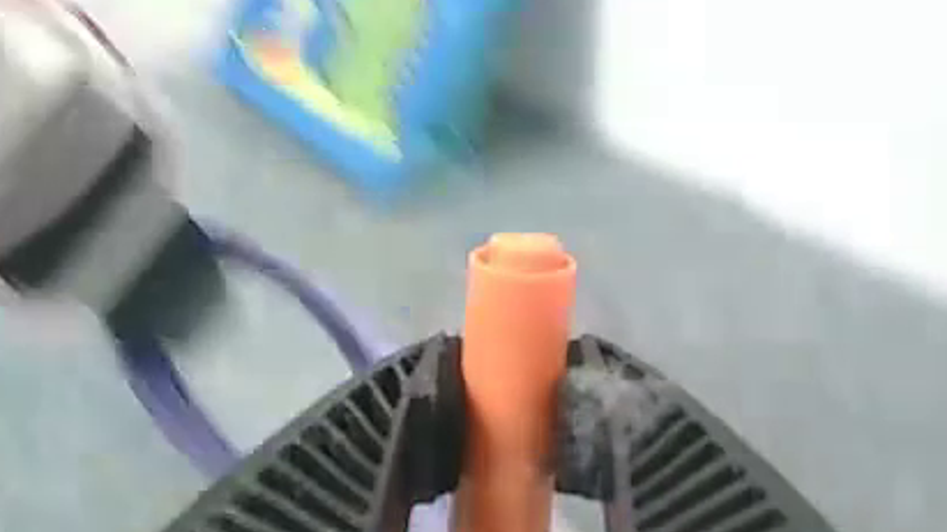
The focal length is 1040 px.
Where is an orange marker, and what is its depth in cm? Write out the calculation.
Position in the image: (519, 286)
Edge pixels: (460, 470), (552, 477)
Span in the image = √((552 - 460)² + (477 - 470)²) = 92 px
Actual span ≈ 1.1 cm
Depth = focal length × actual span / span in the image = 1040 × 1.1 / 92 = 12.4 cm
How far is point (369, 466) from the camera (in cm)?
10.1
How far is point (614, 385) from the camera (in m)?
0.115
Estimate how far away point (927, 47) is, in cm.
51.0
